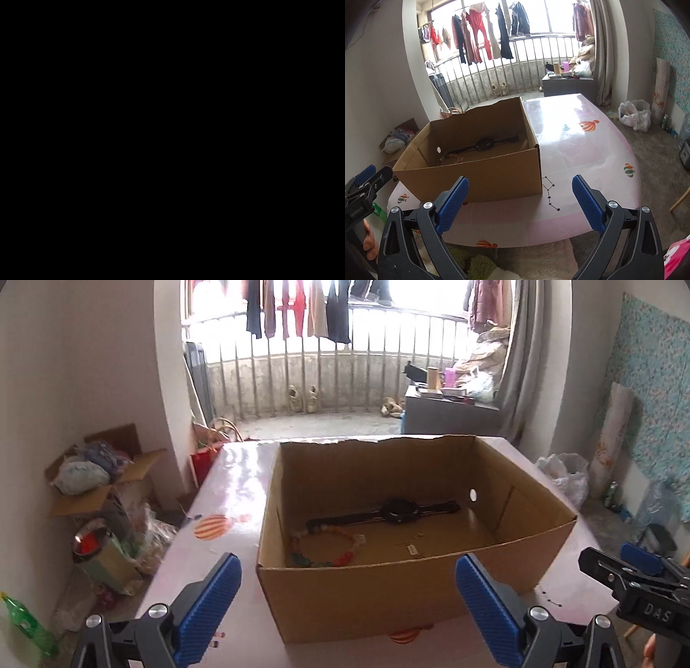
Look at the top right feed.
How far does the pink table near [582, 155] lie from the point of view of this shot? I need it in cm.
26.9 cm
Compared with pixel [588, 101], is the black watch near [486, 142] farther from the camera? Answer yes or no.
no
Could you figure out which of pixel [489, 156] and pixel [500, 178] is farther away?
pixel [489, 156]
